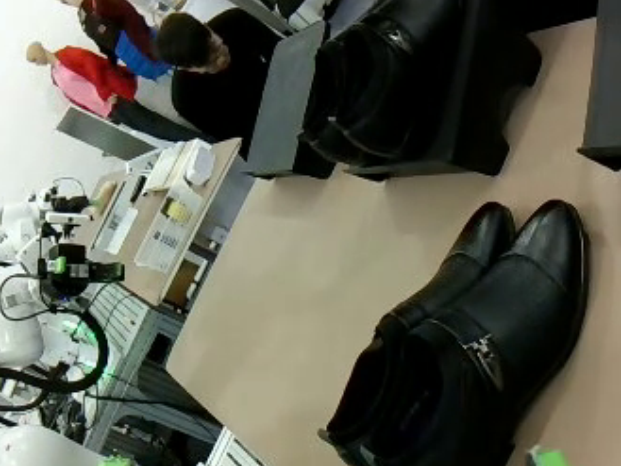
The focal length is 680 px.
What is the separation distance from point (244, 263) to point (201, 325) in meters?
0.138

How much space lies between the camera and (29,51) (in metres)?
4.642

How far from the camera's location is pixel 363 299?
797 mm

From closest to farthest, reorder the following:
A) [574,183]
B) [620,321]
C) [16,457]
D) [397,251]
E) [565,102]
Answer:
1. [620,321]
2. [574,183]
3. [565,102]
4. [397,251]
5. [16,457]

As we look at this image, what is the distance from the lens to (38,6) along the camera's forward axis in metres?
4.640

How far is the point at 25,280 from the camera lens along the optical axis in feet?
3.661

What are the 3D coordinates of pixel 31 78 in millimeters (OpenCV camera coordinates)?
(-2054, -1169, 4694)

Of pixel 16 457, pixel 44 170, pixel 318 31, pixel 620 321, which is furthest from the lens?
pixel 44 170

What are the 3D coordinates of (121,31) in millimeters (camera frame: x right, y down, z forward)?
(-1292, -1405, 4466)

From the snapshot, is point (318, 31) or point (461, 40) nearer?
point (461, 40)

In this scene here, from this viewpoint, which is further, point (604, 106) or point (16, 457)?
point (16, 457)

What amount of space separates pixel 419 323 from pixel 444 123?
24.5 centimetres

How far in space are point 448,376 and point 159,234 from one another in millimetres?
1854

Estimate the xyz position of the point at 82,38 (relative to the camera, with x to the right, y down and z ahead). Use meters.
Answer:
(-1.712, -1.486, 4.838)

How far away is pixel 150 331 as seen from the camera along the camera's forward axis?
207.3cm

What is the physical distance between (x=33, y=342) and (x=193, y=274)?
1003 millimetres

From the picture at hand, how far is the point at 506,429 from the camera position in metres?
0.489

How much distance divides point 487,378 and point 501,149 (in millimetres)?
299

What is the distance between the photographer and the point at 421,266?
727 mm

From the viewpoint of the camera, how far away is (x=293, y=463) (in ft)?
2.431

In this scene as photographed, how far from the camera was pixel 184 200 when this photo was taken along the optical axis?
2209 mm

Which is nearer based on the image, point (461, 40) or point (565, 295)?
point (565, 295)

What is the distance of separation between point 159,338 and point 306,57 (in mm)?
1357
